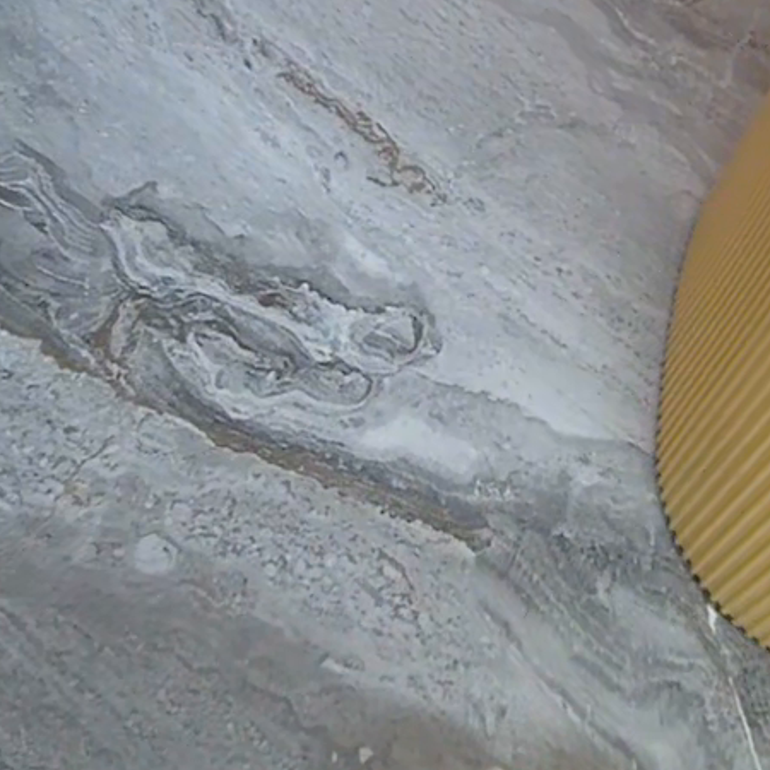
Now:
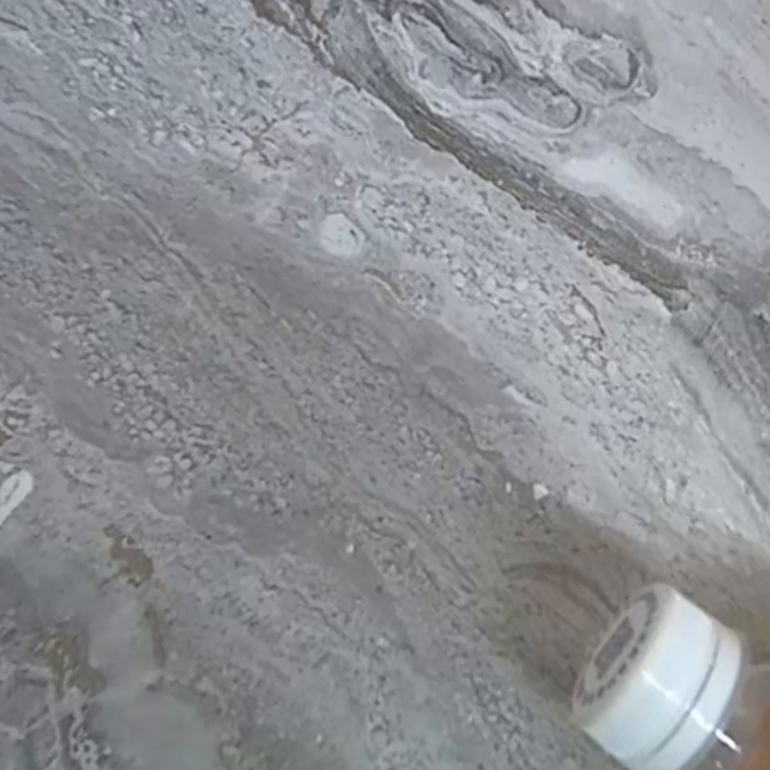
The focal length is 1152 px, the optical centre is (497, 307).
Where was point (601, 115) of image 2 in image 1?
[391, 382]
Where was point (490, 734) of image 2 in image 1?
out of view
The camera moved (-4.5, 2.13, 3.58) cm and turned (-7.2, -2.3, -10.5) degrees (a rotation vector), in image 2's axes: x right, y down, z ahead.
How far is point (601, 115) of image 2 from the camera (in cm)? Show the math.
Match in image 1: (391, 382)
Lens distortion: small, but non-square pixels can throw off triangulation
Depth by eye ~ 30.8 cm
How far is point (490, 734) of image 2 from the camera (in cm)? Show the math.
Match in image 1: out of view, so can't triangulate
Depth by eye ~ 23.2 cm
